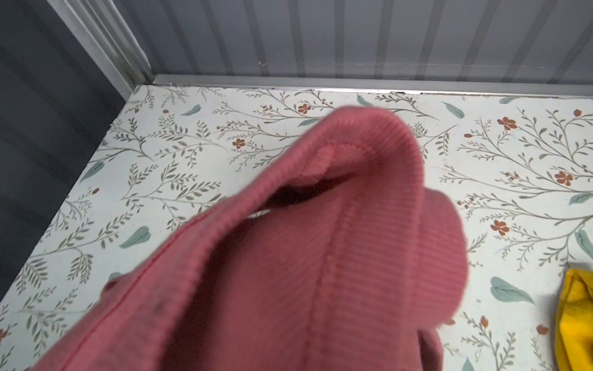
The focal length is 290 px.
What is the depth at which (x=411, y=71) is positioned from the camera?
15.12 inches

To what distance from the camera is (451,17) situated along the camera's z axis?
316mm

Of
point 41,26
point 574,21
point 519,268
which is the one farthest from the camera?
point 41,26

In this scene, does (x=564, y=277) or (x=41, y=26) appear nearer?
(x=564, y=277)

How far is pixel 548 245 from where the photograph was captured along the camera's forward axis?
0.250 m

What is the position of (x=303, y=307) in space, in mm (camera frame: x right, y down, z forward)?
(2, 22, 58)

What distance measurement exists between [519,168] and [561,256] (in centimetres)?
8.5

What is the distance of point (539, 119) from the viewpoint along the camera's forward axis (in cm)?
31.2

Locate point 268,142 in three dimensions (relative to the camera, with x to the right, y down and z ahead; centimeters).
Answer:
(-3.3, -4.9, 34.5)

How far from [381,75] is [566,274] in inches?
11.46

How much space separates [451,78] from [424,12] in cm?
10.6

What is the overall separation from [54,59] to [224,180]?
25.9 cm

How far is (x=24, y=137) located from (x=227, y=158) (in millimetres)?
227

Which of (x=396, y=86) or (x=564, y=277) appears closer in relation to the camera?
(x=564, y=277)

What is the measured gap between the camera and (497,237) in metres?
0.258

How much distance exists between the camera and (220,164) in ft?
1.107

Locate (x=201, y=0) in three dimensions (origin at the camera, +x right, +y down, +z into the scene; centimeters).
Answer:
(-11.9, -21.9, 35.3)

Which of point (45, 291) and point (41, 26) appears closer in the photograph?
point (45, 291)

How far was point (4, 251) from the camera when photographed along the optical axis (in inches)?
12.90

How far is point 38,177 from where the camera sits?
35.3 cm

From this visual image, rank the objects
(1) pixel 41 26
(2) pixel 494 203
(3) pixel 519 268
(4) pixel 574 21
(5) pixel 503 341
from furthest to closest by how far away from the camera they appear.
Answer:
(1) pixel 41 26, (4) pixel 574 21, (2) pixel 494 203, (3) pixel 519 268, (5) pixel 503 341

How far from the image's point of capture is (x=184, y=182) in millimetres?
332

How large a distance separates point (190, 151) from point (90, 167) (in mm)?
125
